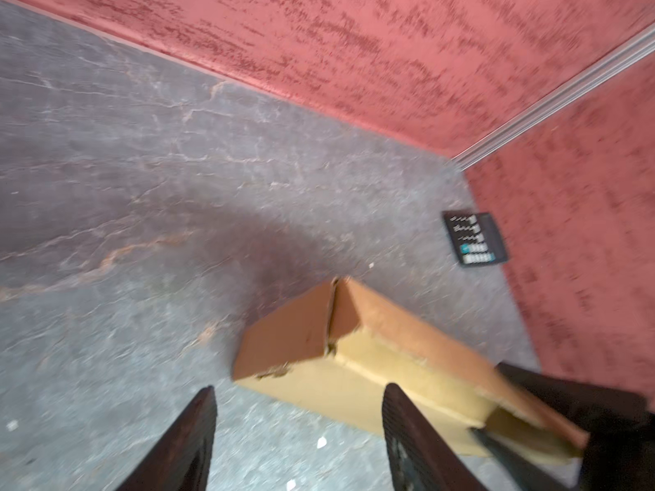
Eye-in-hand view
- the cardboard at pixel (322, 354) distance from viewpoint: 166 millimetres
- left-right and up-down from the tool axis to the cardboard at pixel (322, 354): 16 millimetres right, 43 millimetres down
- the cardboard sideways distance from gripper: 16 millimetres right
